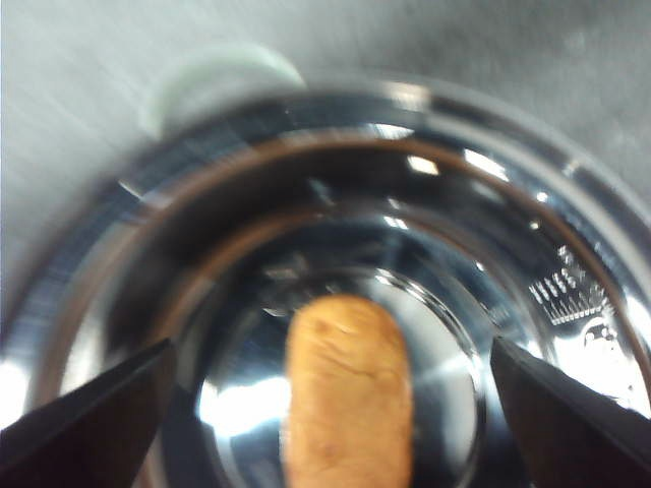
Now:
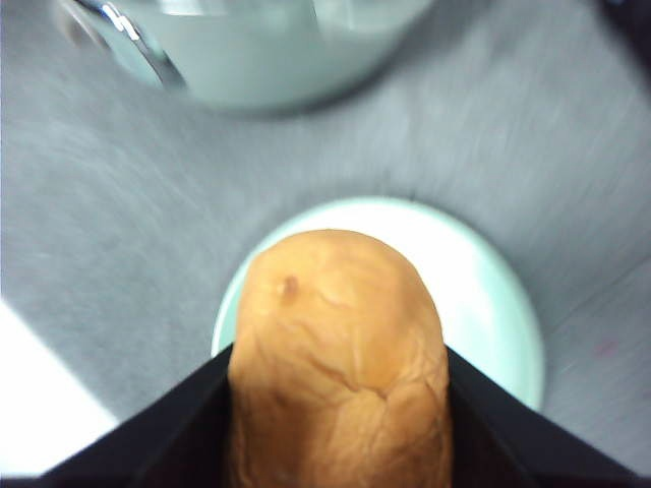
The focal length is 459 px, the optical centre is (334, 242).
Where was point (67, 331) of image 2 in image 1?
out of view
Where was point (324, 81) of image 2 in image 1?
out of view
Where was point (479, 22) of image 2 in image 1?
out of view
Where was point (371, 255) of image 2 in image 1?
moved
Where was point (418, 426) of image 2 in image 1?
moved
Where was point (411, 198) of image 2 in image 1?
out of view
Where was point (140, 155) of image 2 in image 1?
out of view
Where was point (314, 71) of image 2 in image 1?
out of view
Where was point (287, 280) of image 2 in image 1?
moved
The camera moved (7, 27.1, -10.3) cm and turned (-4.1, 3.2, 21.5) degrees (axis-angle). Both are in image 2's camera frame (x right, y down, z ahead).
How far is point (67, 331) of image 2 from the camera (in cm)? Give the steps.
Same point in image 1: out of view, so can't triangulate
Depth ≈ 33.5 cm
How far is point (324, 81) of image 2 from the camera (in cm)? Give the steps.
Same point in image 1: out of view, so can't triangulate
Depth ≈ 30.0 cm
